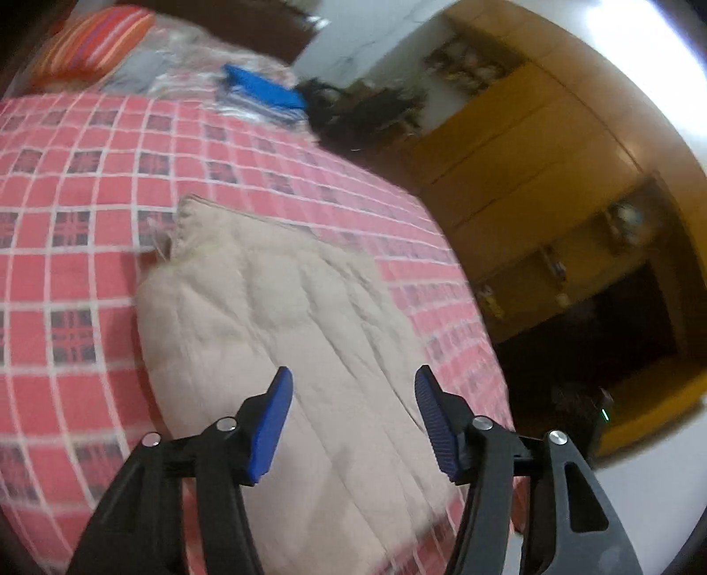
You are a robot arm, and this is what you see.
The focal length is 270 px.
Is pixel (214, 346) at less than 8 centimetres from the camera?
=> No
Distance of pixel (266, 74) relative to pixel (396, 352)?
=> Around 193.8 centimetres
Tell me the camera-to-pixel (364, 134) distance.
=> Around 184.8 centimetres
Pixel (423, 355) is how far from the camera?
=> Around 39.2 centimetres
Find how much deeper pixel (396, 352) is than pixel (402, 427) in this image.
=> Around 6.0 centimetres
